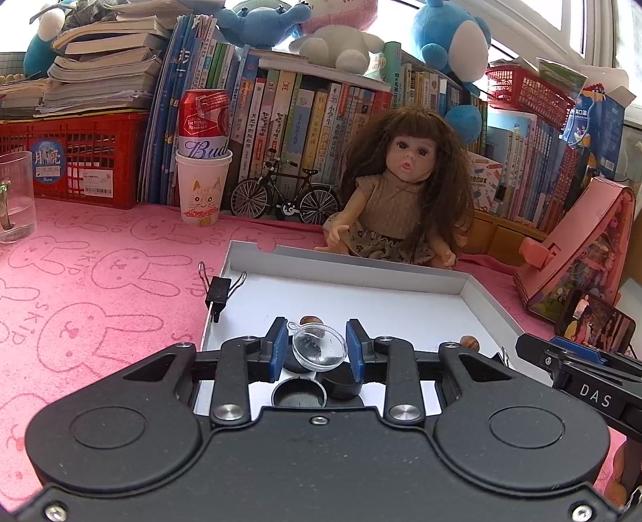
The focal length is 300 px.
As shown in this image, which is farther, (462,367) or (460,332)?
(460,332)

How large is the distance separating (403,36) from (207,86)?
1.238 ft

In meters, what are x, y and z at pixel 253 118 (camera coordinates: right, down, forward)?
(-0.100, -0.203, 0.413)

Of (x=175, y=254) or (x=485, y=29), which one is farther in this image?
(x=485, y=29)

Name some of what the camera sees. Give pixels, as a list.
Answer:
- clear plastic half-dome (319, 345)

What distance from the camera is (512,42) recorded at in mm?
488

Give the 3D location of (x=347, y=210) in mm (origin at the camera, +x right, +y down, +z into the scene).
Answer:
(38, -58, 398)

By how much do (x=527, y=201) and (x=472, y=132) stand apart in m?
0.235

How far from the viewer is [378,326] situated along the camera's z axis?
278 mm

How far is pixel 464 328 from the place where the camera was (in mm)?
302

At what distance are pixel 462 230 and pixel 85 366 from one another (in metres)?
0.502

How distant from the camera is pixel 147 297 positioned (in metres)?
0.234

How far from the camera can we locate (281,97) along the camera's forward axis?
0.410m

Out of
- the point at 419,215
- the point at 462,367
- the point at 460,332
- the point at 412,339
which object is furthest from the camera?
the point at 419,215

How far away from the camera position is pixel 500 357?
25.8cm

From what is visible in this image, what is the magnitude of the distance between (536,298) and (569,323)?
0.232ft

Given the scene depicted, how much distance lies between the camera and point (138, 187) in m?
0.400

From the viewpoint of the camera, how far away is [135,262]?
274mm
